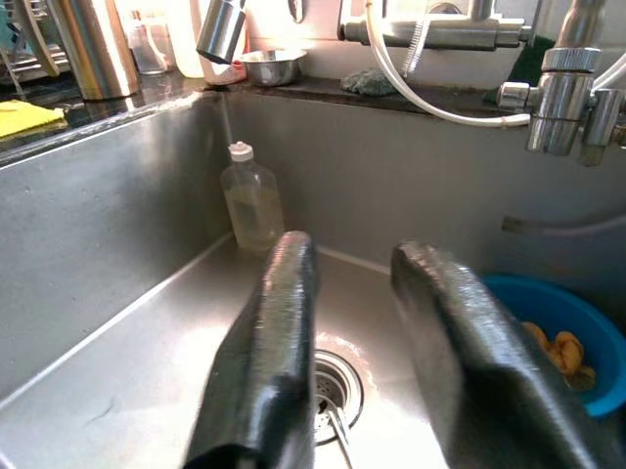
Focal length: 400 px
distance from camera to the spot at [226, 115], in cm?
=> The camera is 53.5 cm from the spot at [226, 115].
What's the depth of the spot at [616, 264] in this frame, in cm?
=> It's roughly 35.5 cm from the lens.
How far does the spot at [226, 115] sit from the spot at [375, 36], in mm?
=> Looks like 241 mm.
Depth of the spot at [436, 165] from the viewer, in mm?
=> The camera is 410 mm from the spot at [436, 165].
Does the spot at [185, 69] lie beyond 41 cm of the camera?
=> Yep
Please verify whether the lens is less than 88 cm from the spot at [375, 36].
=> Yep
